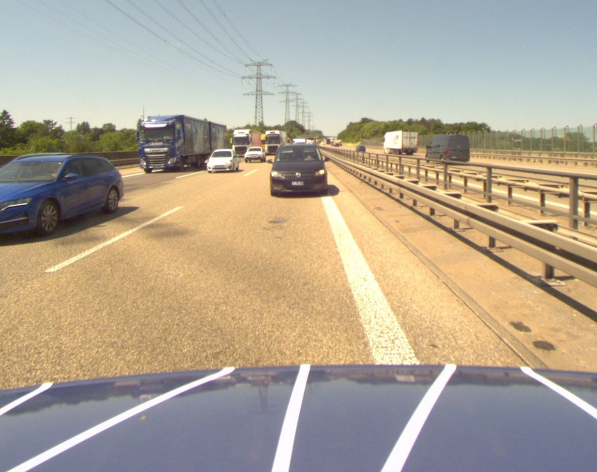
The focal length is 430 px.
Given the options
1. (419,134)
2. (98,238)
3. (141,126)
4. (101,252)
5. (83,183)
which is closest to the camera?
(101,252)

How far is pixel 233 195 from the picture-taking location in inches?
590

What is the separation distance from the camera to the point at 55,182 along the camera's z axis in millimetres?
8421

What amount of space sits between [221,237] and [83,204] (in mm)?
3396

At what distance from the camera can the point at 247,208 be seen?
11.7 m

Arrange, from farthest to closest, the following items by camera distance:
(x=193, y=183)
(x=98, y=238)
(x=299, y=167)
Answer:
(x=193, y=183) > (x=299, y=167) > (x=98, y=238)

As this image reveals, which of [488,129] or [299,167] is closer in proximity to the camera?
[299,167]

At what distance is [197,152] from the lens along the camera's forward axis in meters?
32.9

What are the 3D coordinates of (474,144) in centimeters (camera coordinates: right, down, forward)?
(1301, -674, 3100)

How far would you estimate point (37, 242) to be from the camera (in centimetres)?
781

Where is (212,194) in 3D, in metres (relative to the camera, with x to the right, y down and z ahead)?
(-3.07, -1.49, 15.32)

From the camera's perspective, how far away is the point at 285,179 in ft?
41.1

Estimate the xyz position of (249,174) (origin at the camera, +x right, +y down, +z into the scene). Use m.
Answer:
(-2.92, -3.65, 25.23)

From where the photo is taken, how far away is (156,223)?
32.1 feet

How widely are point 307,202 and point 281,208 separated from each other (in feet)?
4.08

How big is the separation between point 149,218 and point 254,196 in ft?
15.0

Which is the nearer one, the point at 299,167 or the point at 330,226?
the point at 330,226

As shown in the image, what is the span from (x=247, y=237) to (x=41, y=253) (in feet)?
11.2

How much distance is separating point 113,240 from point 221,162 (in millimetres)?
18706

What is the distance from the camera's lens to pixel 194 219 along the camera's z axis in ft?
33.8

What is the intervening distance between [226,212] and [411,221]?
4839mm

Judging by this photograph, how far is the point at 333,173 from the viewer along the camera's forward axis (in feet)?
75.2
